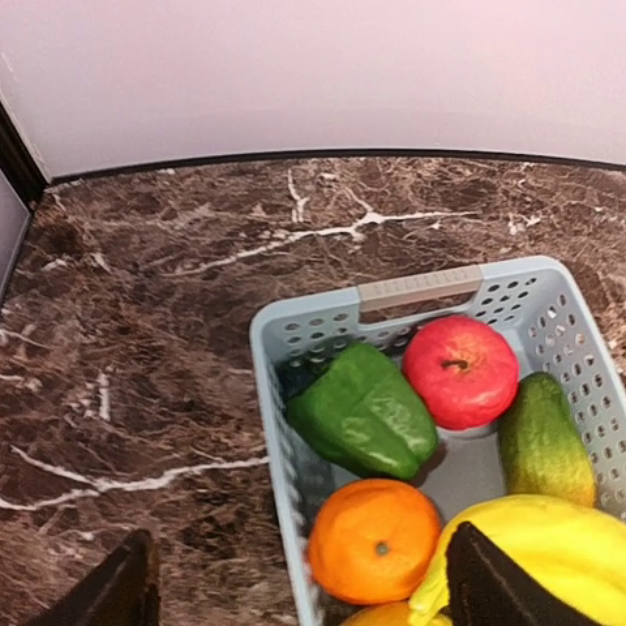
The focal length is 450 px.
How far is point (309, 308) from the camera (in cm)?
25.6
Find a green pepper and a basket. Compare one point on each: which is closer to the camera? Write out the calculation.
Green pepper: pixel (361, 416), depth ≈ 24.3 cm
Basket: pixel (530, 299), depth ≈ 28.8 cm
Depths: 24.3 < 28.8
Closer to the camera: green pepper
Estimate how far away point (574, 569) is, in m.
0.182
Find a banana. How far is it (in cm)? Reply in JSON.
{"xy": [537, 528], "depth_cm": 19.1}
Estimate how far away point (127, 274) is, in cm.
37.8
